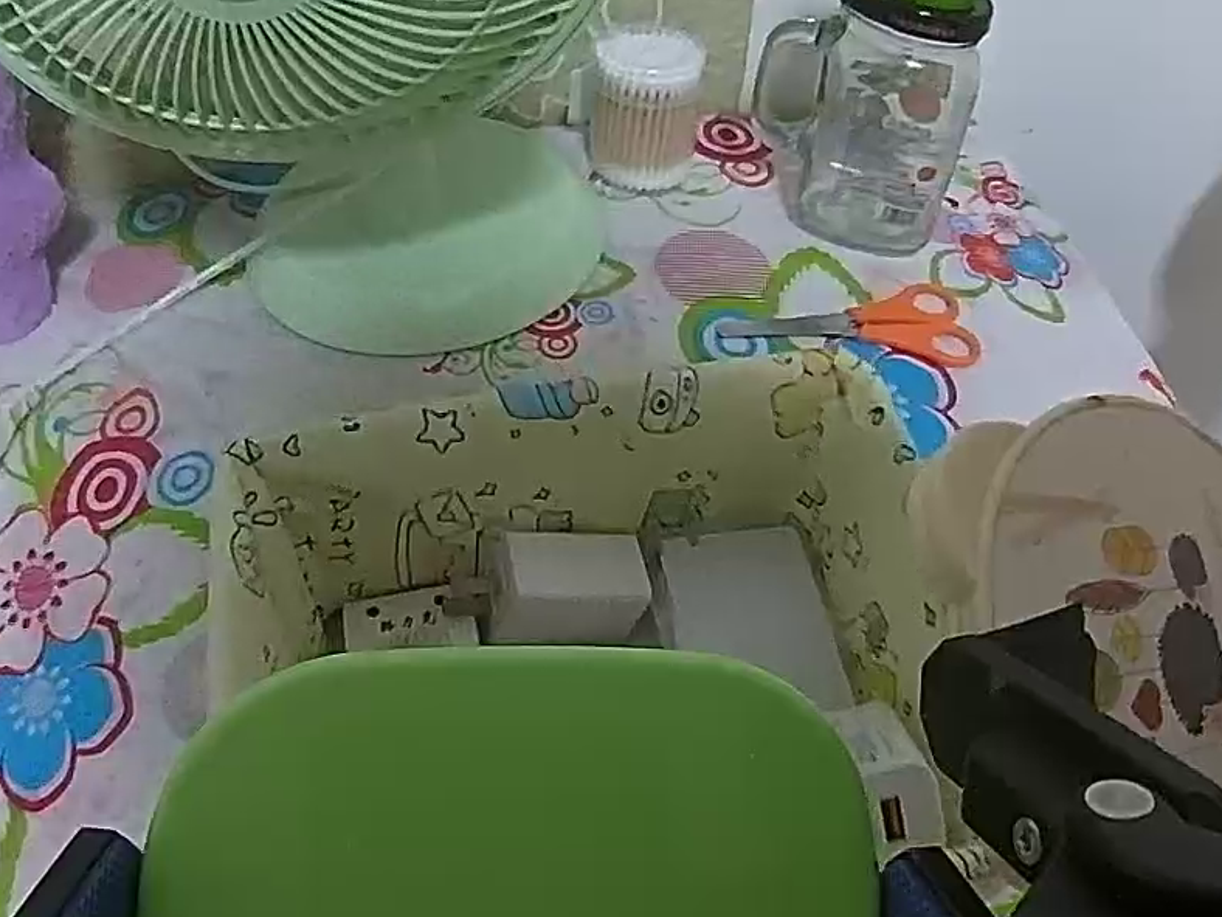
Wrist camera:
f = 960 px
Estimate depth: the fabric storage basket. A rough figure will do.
~29 cm
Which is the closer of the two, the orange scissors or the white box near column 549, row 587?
The white box
